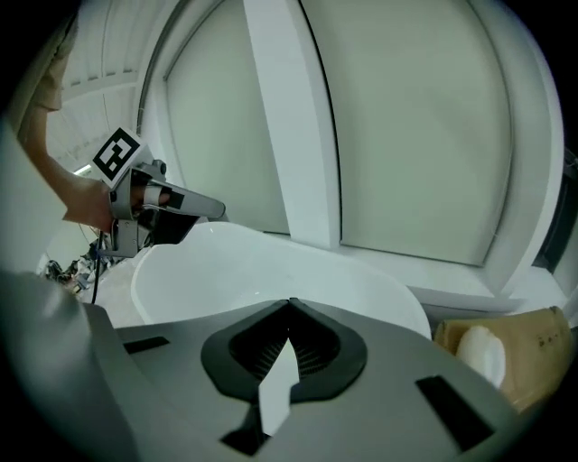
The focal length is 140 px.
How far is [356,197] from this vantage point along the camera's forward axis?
58.0 centimetres

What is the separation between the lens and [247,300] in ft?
2.72

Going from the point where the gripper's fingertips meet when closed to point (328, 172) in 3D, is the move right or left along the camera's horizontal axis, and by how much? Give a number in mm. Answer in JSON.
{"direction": "right", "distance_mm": 153}

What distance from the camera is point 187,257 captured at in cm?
72.9

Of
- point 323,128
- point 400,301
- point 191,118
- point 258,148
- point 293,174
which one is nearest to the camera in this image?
point 400,301

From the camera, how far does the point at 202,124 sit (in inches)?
32.02

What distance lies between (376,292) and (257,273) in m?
0.66

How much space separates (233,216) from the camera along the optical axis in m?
1.15

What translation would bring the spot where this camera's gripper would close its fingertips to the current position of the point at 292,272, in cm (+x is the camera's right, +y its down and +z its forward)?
(2.0, 16.6, 59.2)

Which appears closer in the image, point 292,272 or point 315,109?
point 315,109

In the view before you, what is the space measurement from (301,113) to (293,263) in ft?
2.09

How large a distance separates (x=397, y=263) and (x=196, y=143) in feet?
5.56

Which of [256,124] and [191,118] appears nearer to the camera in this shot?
[256,124]

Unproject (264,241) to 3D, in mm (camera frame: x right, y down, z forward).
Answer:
(-140, 60, 735)

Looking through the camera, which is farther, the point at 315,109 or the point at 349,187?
the point at 349,187

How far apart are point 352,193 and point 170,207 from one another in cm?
63.8

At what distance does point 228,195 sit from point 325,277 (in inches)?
37.60

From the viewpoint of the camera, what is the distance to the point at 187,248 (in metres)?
0.74

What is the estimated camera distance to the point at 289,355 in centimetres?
54.0

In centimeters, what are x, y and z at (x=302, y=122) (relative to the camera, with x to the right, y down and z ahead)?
(4.6, -37.6, 40.1)

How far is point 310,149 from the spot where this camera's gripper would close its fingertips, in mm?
483

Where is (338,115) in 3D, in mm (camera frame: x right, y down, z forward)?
(199, -474, 445)

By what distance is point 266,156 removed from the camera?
697mm

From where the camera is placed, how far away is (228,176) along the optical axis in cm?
93.8

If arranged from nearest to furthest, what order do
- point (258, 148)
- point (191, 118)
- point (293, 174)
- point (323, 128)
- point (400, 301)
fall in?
point (400, 301) < point (323, 128) < point (293, 174) < point (258, 148) < point (191, 118)

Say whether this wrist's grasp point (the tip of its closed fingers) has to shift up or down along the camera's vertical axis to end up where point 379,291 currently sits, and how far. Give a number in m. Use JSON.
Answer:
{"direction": "down", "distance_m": 0.168}

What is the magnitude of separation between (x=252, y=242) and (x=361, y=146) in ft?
2.39
